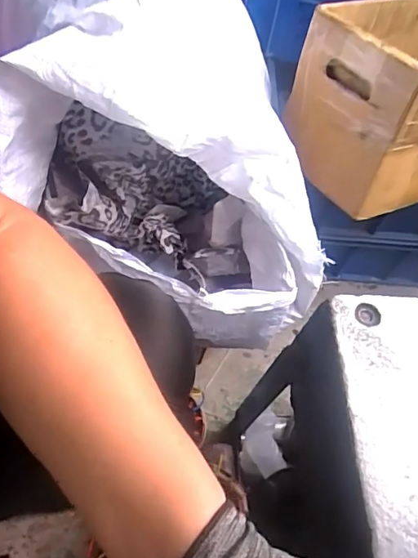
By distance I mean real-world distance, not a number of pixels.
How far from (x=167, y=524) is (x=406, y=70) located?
0.50 m

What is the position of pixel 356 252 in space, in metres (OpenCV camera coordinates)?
(0.257, -0.049, 0.885)

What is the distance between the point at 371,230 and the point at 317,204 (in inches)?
4.41

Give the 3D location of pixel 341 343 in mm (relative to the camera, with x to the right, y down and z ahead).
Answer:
(108, 53, 414)

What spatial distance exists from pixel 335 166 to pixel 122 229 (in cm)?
29.4

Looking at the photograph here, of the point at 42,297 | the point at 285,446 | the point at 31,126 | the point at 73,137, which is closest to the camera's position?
the point at 42,297

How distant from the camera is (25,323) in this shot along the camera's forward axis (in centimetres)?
26.7

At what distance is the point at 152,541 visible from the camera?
0.23 metres

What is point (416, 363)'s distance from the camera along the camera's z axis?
1.360ft

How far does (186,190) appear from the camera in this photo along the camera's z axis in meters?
0.68

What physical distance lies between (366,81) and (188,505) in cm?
50.5

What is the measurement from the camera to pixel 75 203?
55.7cm

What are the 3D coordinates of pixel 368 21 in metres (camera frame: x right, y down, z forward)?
(0.215, -0.350, 0.672)

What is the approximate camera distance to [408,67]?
0.53 m

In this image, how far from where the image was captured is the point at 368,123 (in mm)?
579

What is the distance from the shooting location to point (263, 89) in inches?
27.36

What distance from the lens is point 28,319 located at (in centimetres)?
26.8

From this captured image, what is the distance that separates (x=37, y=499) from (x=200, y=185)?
42.9 centimetres

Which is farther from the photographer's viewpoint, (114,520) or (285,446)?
(285,446)

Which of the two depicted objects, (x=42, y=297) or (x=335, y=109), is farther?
(x=335, y=109)

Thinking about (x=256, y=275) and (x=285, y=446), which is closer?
(x=256, y=275)

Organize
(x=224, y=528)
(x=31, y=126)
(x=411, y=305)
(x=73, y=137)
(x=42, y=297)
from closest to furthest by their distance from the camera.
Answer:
(x=224, y=528) → (x=42, y=297) → (x=411, y=305) → (x=31, y=126) → (x=73, y=137)

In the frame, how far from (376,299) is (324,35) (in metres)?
0.36
